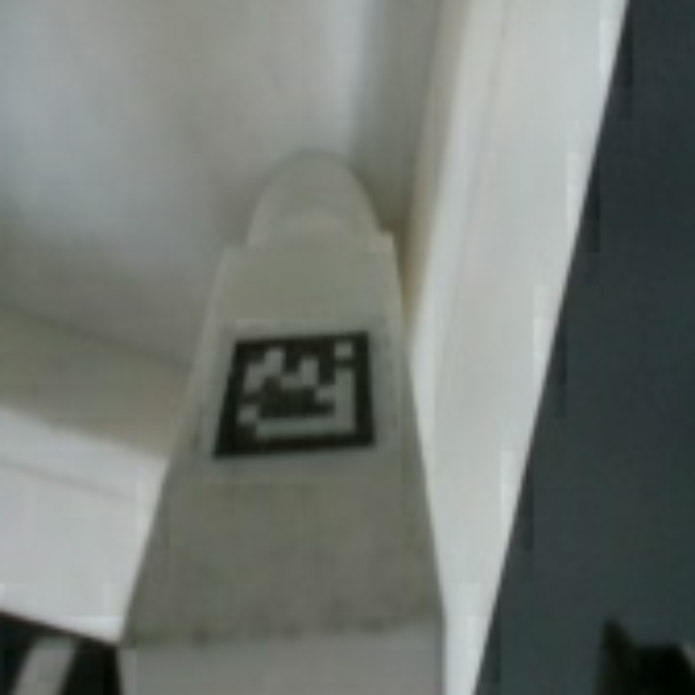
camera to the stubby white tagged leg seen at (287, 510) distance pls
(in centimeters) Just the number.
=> 7.4
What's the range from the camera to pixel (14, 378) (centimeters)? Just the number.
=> 13.8
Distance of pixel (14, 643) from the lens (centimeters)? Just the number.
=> 17.5
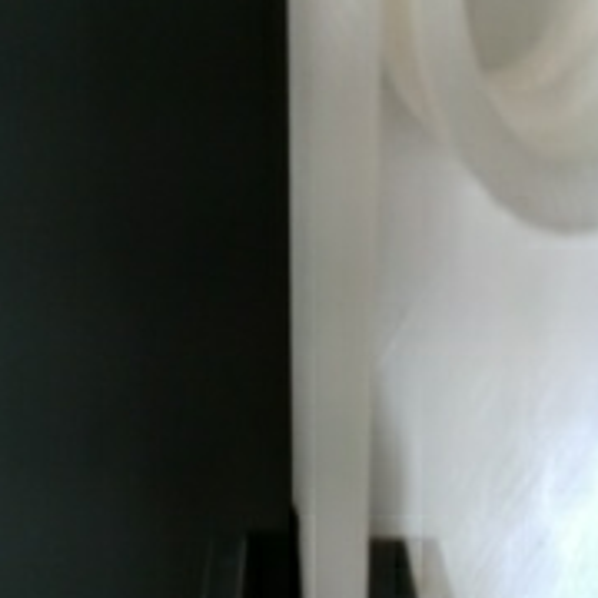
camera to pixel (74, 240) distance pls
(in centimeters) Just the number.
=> 10.9
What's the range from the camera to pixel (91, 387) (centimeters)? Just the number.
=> 11.5
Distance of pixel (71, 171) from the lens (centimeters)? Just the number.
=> 10.7
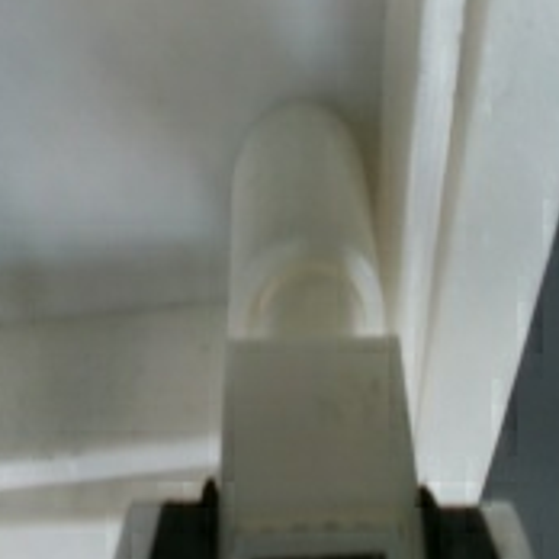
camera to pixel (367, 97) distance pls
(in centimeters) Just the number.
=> 11.6
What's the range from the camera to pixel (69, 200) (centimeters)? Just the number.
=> 12.6
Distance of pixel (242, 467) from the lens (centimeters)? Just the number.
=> 7.7
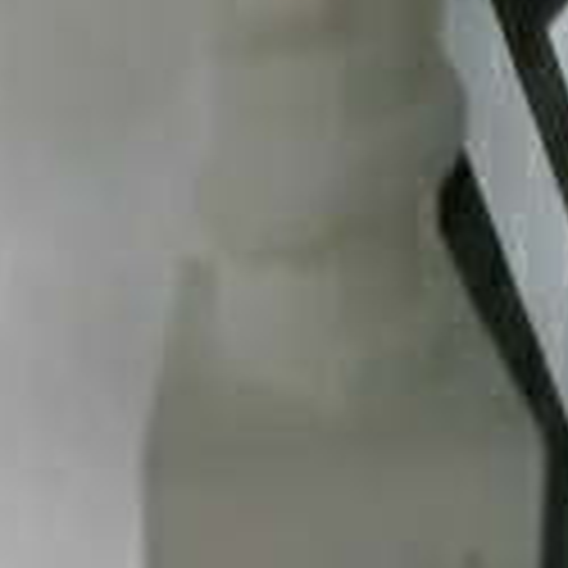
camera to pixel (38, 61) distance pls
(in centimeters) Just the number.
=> 12.2
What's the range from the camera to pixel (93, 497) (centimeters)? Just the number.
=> 13.6
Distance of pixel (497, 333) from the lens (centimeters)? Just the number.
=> 13.1
